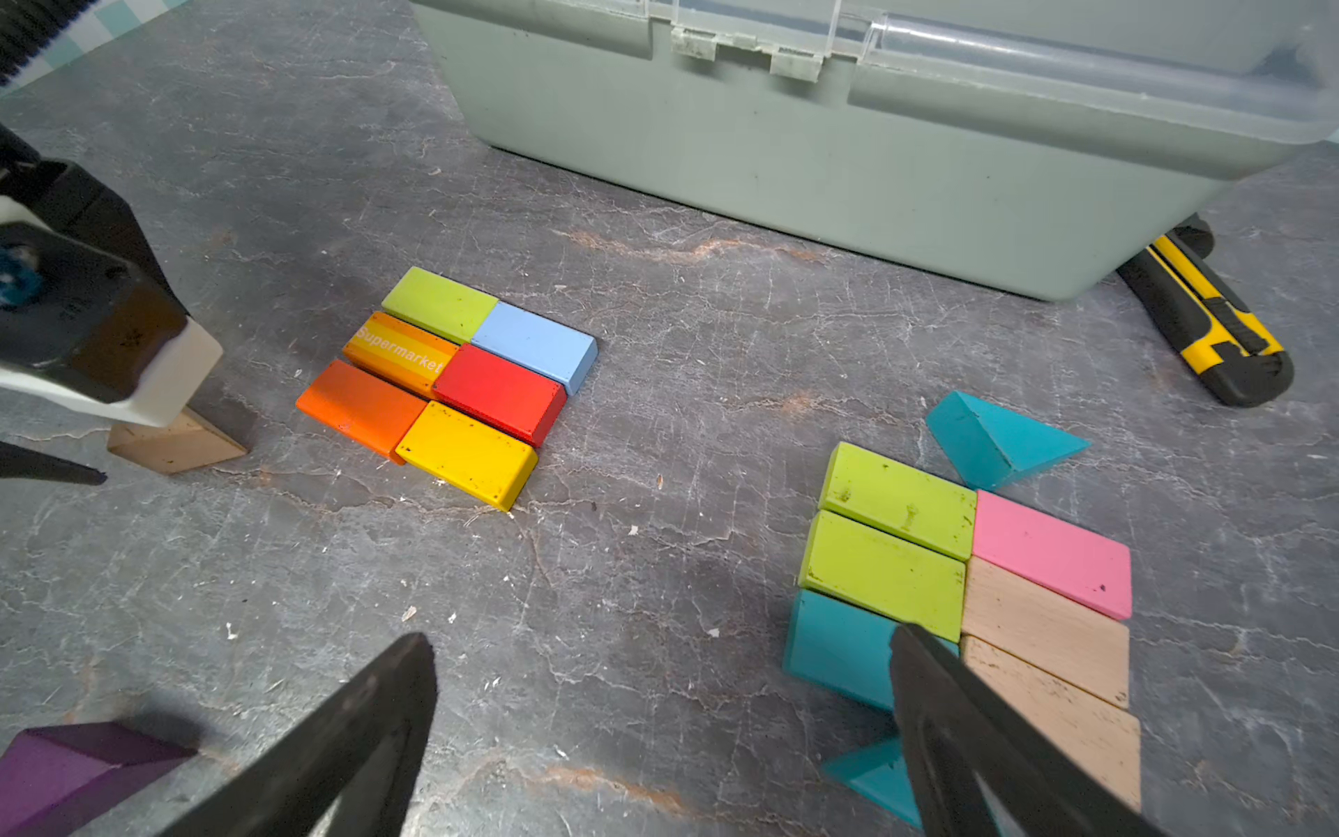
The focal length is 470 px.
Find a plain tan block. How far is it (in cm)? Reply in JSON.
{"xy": [1057, 635], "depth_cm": 18.0}
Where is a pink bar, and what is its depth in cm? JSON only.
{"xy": [1025, 542], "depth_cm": 19.6}
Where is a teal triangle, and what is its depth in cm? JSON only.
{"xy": [1034, 446], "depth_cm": 20.0}
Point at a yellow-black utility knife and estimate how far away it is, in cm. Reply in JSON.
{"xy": [1201, 315], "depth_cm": 24.5}
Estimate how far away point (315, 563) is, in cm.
20.9
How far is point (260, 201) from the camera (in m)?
0.322
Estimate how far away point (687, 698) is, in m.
0.184
